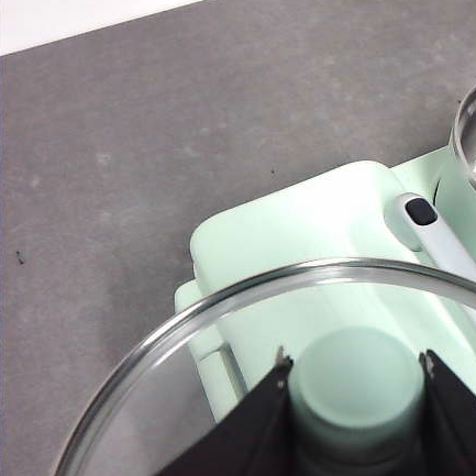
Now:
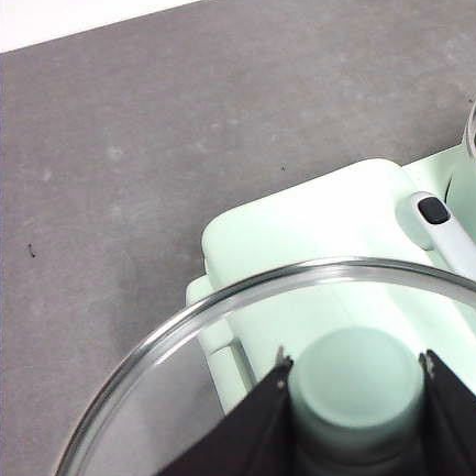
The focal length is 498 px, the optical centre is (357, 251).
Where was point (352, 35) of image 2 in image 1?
[340, 38]
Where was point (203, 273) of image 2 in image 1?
[192, 277]
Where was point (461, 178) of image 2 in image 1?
[448, 179]
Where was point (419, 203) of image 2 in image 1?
[406, 205]
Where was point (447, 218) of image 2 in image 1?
[435, 219]
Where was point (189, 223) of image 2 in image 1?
[178, 228]
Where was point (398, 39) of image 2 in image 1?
[386, 40]
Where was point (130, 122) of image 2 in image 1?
[118, 127]
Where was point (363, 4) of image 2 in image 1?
[351, 7]
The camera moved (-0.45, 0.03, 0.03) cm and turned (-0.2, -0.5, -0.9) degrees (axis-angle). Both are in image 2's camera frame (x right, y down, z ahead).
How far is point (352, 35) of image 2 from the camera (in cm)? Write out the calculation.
Same point in image 1: (340, 38)
Lens distortion: small
Without the rotation = (340, 38) rotated by (0.2, 0.5, 0.9) degrees = (348, 36)
Shift in x = 348 − 352 = -4 px, too small to triangulate
Depth ≈ 60.3 cm
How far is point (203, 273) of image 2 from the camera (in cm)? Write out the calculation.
Same point in image 1: (192, 277)
Lens distortion: small
Without the rotation = (192, 277) rotated by (0.2, 0.5, 0.9) degrees = (196, 273)
Shift in x = 196 − 203 = -7 px, too small to triangulate
Depth ≈ 43.2 cm
